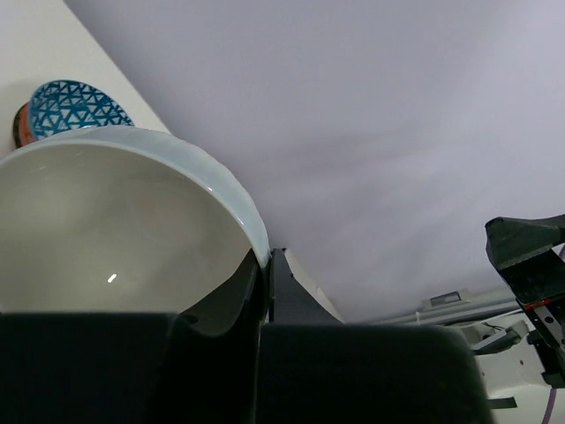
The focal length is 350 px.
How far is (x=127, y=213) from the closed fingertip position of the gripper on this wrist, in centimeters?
6.8

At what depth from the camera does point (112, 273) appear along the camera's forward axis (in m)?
0.163

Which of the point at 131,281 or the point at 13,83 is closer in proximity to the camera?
the point at 131,281

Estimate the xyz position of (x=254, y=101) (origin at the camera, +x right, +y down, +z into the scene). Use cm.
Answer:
(-4.4, -18.9, 57.7)

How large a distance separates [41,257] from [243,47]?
47.8 centimetres

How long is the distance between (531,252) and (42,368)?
14.80 inches

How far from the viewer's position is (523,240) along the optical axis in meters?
0.299

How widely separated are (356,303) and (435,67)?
0.554 metres

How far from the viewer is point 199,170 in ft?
0.372

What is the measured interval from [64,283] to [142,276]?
0.107ft

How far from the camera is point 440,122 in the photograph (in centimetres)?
54.1

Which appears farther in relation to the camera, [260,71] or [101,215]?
[260,71]

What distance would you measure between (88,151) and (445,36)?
507 mm

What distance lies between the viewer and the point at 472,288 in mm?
744

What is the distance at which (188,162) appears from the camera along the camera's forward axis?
11.3cm

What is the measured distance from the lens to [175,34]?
537 mm

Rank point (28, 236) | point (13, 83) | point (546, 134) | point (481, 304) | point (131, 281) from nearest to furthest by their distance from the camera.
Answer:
point (28, 236), point (131, 281), point (13, 83), point (546, 134), point (481, 304)

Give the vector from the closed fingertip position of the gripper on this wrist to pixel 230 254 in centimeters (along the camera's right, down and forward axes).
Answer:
(-1.7, 0.1, 0.8)

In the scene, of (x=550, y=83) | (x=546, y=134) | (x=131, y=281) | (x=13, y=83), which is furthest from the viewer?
(x=546, y=134)

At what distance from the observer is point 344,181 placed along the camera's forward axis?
2.096 feet

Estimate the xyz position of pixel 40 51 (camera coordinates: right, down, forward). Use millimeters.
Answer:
(-307, -207, 434)

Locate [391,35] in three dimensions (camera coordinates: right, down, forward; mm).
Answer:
(156, -252, 484)

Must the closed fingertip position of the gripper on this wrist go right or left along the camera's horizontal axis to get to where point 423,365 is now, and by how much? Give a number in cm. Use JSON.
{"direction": "right", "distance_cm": 1.9}

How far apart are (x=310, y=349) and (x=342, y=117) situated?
0.570 m

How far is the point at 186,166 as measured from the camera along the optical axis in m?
0.110

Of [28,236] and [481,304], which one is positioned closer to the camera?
[28,236]

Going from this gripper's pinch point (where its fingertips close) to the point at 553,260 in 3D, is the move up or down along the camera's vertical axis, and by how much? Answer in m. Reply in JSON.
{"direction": "down", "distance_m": 0.024}
